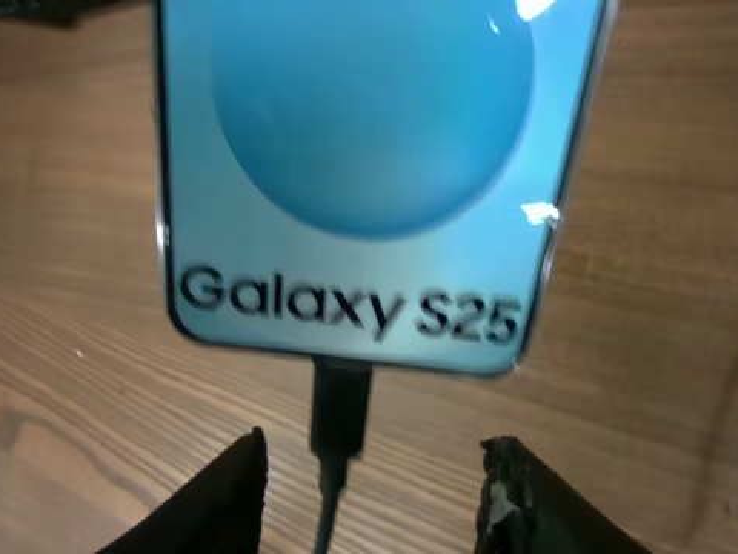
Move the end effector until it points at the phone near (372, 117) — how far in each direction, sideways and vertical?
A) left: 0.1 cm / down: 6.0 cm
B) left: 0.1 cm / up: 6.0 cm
B) left: 0.1 cm / up: 6.0 cm

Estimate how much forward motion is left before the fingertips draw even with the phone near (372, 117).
1.5 cm

